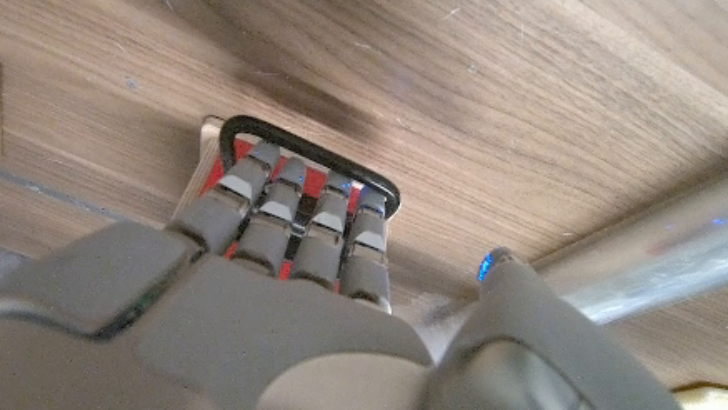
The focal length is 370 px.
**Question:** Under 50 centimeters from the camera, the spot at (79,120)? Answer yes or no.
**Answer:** Yes.

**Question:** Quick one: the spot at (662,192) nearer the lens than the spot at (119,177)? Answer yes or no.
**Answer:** Yes.

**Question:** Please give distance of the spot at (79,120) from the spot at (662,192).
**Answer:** The distance is about 40.1 centimeters.

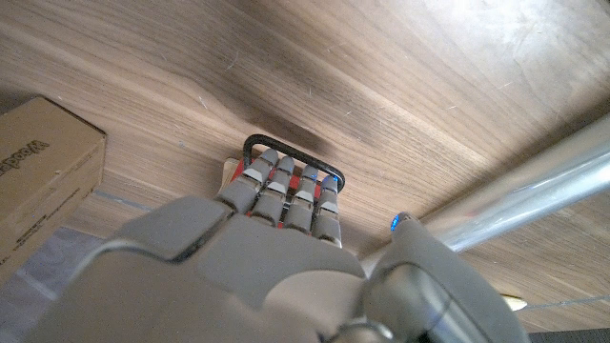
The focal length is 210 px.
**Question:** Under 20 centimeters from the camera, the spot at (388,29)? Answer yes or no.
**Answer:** Yes.

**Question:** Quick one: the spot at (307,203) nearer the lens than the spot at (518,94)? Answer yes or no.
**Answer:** Yes.

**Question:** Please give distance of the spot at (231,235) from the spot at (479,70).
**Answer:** The distance is about 20.1 centimeters.

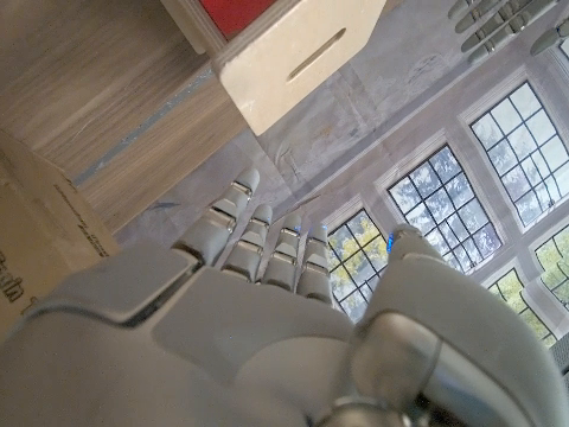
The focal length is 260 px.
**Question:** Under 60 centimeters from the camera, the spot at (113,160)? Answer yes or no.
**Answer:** Yes.

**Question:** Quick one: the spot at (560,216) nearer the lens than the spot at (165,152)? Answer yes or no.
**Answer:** No.

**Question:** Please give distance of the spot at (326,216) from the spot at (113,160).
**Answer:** The distance is about 40.9 centimeters.

